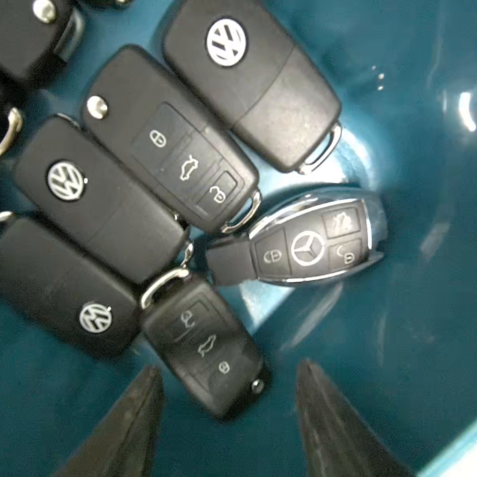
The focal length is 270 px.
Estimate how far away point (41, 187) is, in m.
0.093
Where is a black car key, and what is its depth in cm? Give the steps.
Position in the image: (146, 117)
Edge pixels: (140, 180), (207, 110)
Size in pixels = √((207 - 140)² + (180 - 110)²) = 97 px
Actual size ≈ 3.3 cm
Distance from the camera = focal length × actual size / size in pixels = 270 × 3.3 / 97 = 9.2 cm
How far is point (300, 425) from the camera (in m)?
0.088
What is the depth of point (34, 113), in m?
0.100
